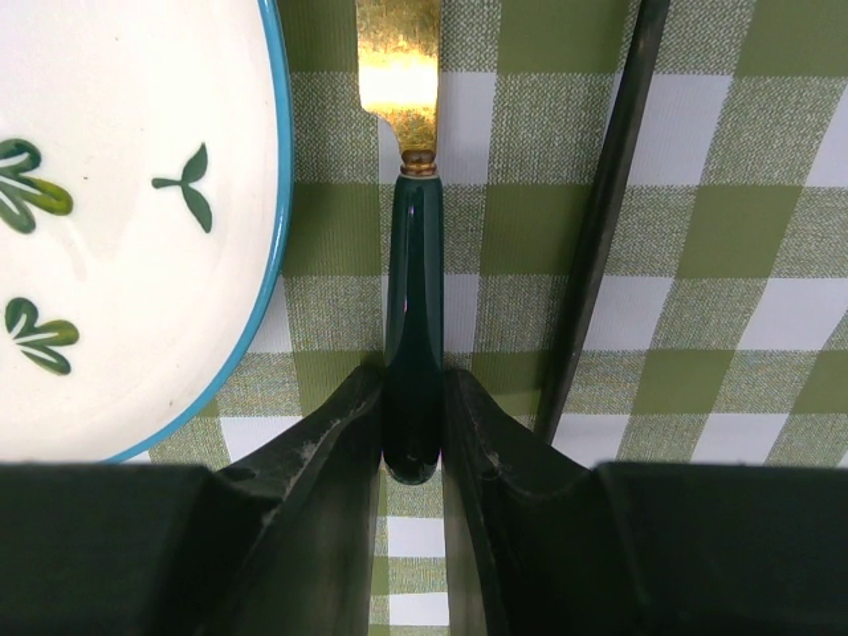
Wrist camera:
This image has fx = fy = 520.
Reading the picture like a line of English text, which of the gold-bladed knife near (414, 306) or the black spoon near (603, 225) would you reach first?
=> the gold-bladed knife
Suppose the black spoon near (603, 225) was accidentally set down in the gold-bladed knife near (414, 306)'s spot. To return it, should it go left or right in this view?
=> right
